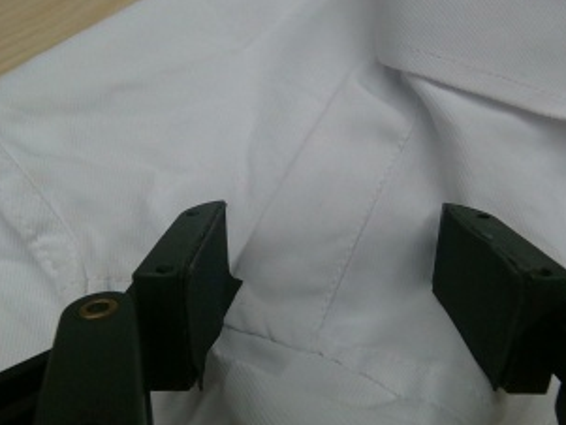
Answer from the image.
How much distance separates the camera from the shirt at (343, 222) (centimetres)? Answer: 10.3 centimetres
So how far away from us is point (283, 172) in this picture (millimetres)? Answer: 113 millimetres
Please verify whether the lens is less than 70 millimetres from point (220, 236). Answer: no
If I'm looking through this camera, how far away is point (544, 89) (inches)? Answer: 4.1 inches
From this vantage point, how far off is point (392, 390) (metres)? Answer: 0.086 metres
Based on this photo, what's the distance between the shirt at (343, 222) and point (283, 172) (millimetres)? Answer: 23 millimetres
